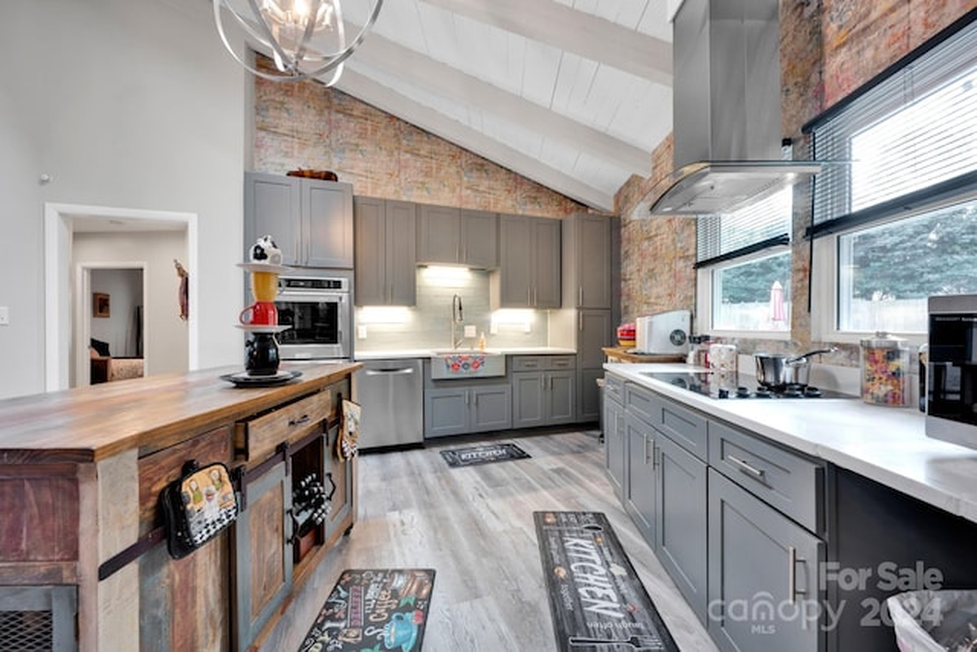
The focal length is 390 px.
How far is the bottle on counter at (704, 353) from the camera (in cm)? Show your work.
Endpoints: (705, 334), (702, 367)
True span ≈ 22.7 cm
Apparent span = √((705 − 702)² + (367 − 334)²) = 33 px
Distance from the camera = focal length × true span / apparent span = 390 × 22.7 / 33 = 268.3 cm
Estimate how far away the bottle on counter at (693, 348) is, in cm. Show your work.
Endpoints: (696, 335), (692, 365)
True span ≈ 22.2 cm
Apparent span = √((696 − 692)² + (365 − 335)²) = 30 px
Distance from the camera = focal length × true span / apparent span = 390 × 22.2 / 30 = 288.6 cm
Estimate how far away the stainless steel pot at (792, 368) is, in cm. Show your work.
Endpoints: (754, 356), (838, 349)
True span ≈ 37.2 cm
Apparent span = √((838 − 754)² + (356 − 349)²) = 84 px
Distance from the camera = focal length × true span / apparent span = 390 × 37.2 / 84 = 172.7 cm
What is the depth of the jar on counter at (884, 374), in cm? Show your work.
Endpoints: (884, 332), (884, 406)
True span ≈ 26.5 cm
Apparent span = 406 − 332 = 74 px
Distance from the camera = focal length × true span / apparent span = 390 × 26.5 / 74 = 139.7 cm
